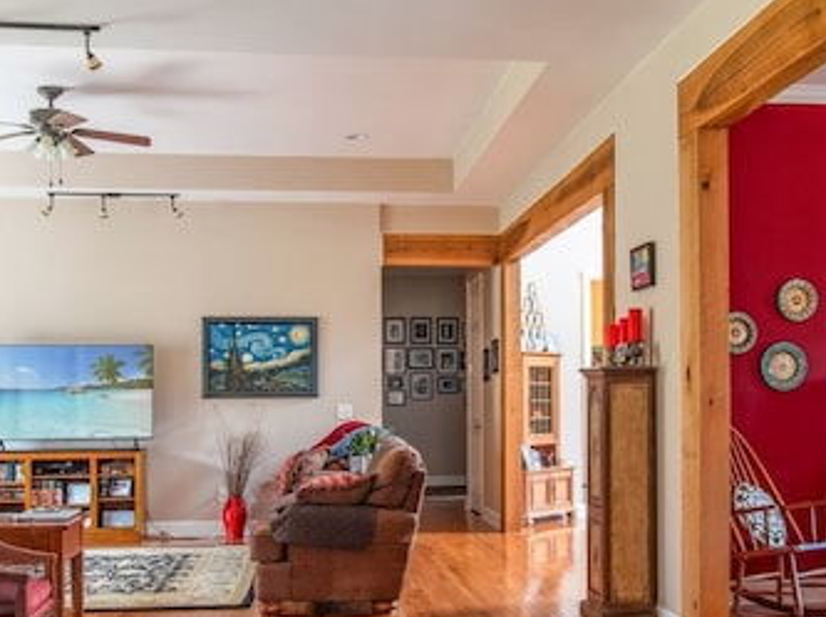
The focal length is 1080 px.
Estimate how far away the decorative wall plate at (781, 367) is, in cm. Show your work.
Edge pixels: (784, 341), (784, 392)
Real size ≈ 29.4 cm
Apparent size = 392 - 341 = 51 px
Distance = focal length * real size / apparent size = 1080 * 29.4 / 51 = 622.6 cm
